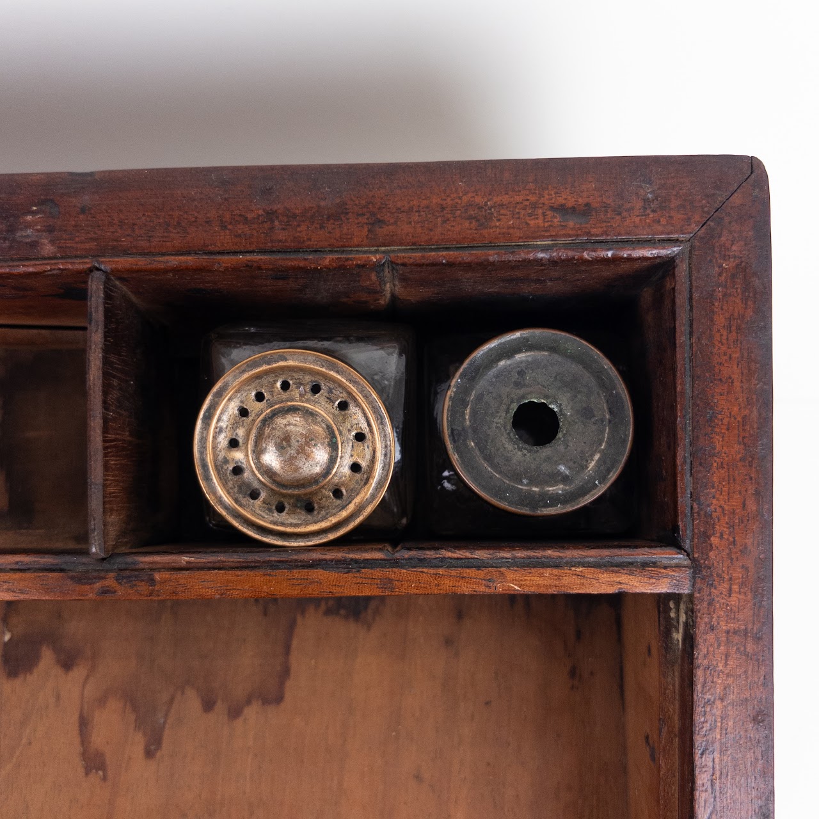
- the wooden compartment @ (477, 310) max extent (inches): 4.5
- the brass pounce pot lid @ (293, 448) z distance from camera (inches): 7.7
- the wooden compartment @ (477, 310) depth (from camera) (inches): 8.6
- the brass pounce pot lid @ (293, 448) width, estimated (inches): 1.5
